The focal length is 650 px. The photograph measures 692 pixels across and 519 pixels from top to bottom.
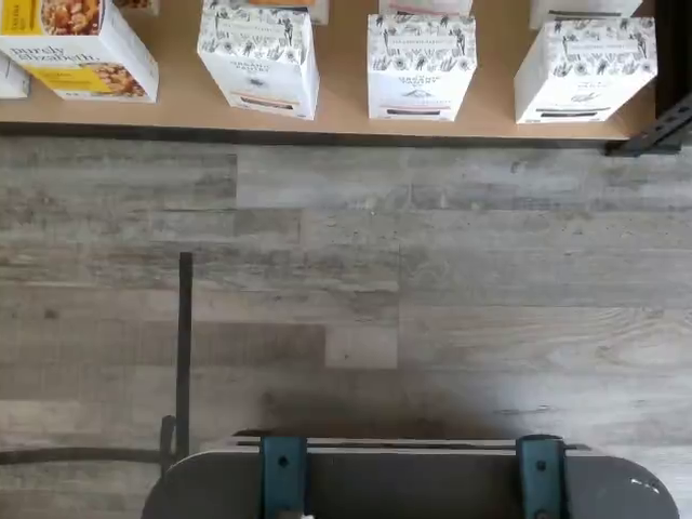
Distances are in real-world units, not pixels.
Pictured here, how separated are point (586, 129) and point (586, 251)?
175 mm

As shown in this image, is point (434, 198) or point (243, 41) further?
point (434, 198)

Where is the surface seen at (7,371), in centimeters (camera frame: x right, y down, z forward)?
(-50.9, 14.6, 96.0)

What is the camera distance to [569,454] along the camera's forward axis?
616 millimetres

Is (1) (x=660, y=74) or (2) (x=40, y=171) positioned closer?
(1) (x=660, y=74)

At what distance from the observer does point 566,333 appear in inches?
37.18

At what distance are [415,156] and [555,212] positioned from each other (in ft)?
0.728

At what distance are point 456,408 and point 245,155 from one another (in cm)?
48.7

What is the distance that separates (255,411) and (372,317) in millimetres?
216

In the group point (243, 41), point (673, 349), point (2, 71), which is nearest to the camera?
point (243, 41)

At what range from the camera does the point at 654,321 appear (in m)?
0.943

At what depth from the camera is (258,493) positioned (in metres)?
0.605

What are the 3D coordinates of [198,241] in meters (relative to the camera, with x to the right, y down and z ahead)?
(-0.234, -0.044, 0.972)

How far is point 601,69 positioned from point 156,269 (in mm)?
656

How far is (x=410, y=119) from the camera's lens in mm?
900

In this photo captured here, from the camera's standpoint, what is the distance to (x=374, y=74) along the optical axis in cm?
74.3

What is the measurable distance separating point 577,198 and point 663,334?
229 mm

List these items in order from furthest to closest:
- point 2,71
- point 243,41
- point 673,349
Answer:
point 673,349, point 2,71, point 243,41

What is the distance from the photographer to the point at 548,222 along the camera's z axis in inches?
37.91

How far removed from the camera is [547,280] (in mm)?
954

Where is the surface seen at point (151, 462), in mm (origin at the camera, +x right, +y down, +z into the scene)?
(-291, 273, 938)

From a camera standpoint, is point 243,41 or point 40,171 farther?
point 40,171

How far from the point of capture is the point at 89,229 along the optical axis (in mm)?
978
